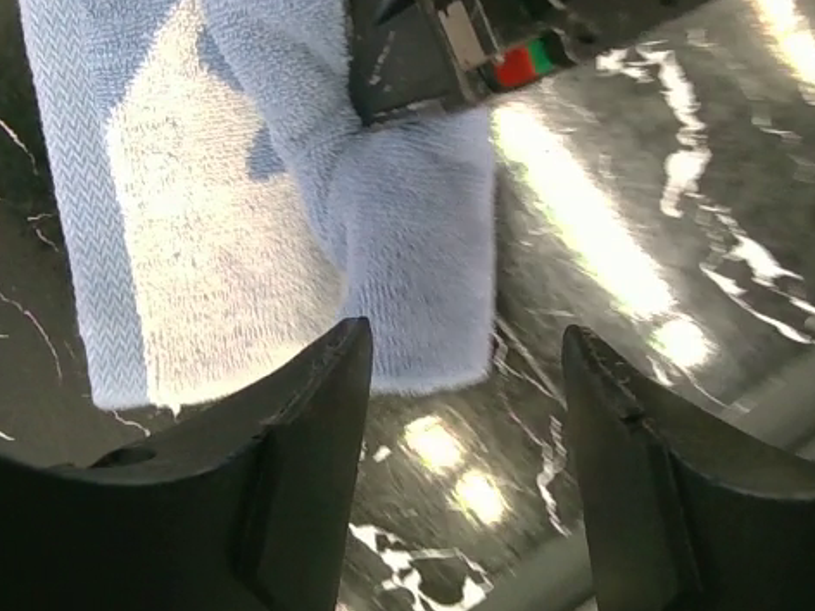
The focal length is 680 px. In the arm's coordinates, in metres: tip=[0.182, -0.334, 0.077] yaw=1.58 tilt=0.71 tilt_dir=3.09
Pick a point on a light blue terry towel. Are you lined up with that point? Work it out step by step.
Light blue terry towel: pixel (233, 209)
Where the gripper would land if it went straight down: (460, 303)
Offset right in the picture ≈ -0.065 m
Offset up in the picture ≈ 0.026 m
Picture right, in the arm's axes = (cos(yaw), sin(yaw)) = (cos(1.58), sin(1.58)) = (-0.009, 1.000)
Picture up, in the arm's axes = (-sin(yaw), cos(yaw)) = (-1.000, -0.009)
Move = offset right · picture right + offset up · picture up = -0.065 · (-0.009, 1.000) + 0.026 · (-1.000, -0.009) = (-0.025, -0.065) m
New position = tip + move = (0.182, -0.334) + (-0.025, -0.065) = (0.157, -0.399) m
Length of the move = √((-0.025)² + (-0.065)²) = 0.070 m
Lined up (within 0.02 m)? 0.070 ≥ 0.02, so no
